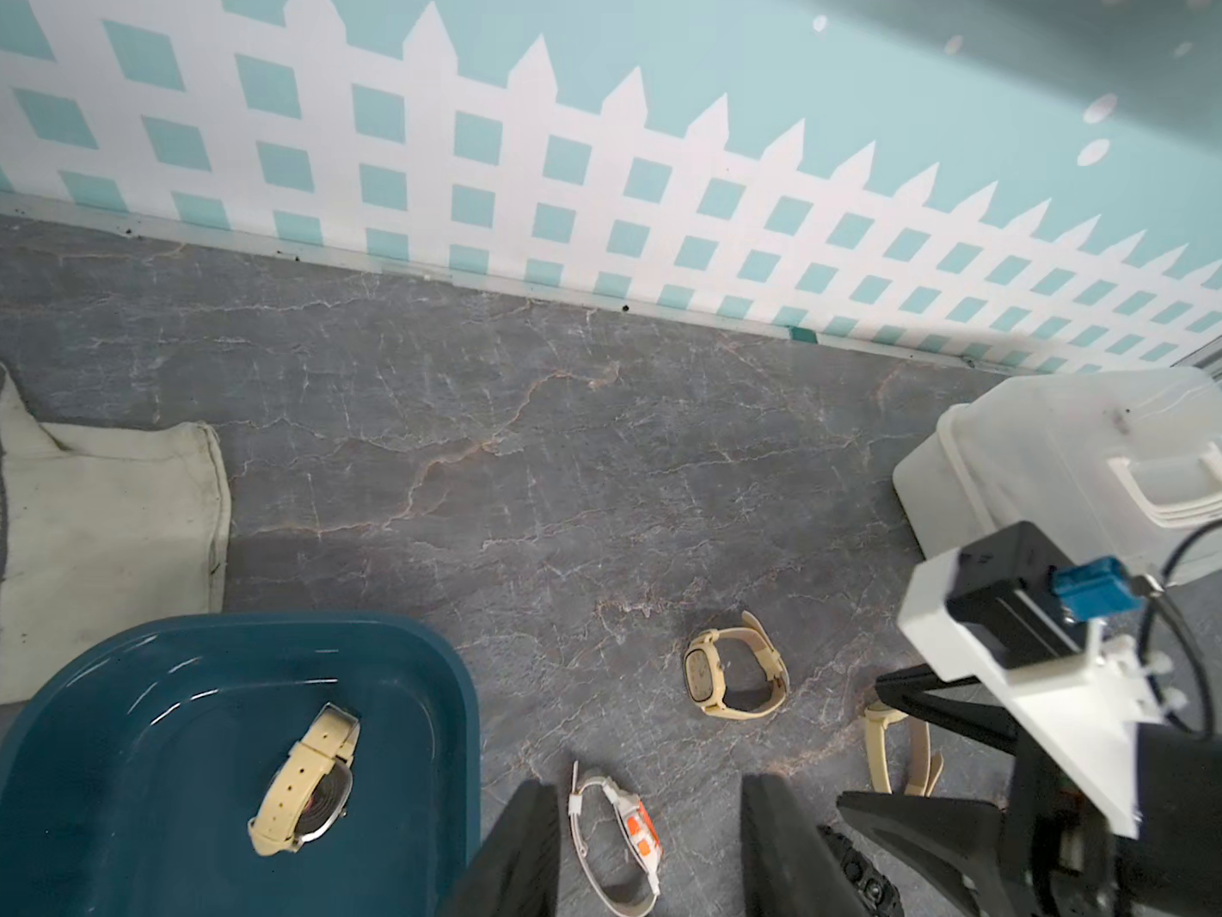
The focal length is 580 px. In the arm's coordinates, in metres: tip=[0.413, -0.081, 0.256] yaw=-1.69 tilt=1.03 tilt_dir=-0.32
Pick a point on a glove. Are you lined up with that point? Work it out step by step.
Glove: pixel (32, 522)
Where the gripper would land, going straight down: (495, 836)
Error right in the picture: about -0.240 m
Error up in the picture: about 0.126 m
Picture right, in the arm's axes = (cos(yaw), sin(yaw)) = (cos(-1.69), sin(-1.69)) = (-0.119, -0.993)
Picture up, in the arm's axes = (-sin(yaw), cos(yaw)) = (0.993, -0.119)
Move = error right * picture right + error up * picture up = -0.240 * (-0.119, -0.993) + 0.126 * (0.993, -0.119) = (0.154, 0.223) m
Goal = tip + move = (0.413, -0.081) + (0.154, 0.223) = (0.567, 0.142) m
Distance to move = sqrt(0.154^2 + 0.223^2) = 0.271 m
Lined up (within 0.02 m)? 0.271 >= 0.02, so no
